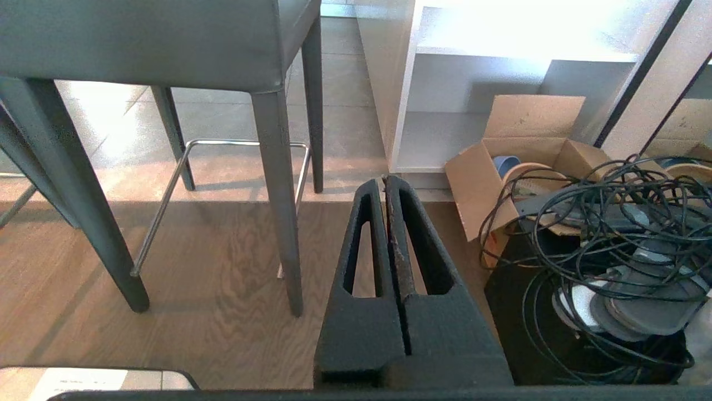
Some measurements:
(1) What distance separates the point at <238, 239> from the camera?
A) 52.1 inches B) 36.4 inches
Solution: B
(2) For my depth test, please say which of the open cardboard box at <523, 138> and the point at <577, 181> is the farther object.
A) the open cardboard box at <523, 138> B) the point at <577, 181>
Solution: A
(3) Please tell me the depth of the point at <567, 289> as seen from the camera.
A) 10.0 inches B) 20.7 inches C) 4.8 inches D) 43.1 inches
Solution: B
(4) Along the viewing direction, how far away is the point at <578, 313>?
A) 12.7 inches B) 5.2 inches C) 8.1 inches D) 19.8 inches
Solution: D
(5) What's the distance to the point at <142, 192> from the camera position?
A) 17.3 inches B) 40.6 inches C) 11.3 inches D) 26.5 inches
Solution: B
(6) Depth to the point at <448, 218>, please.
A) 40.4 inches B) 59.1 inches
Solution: A
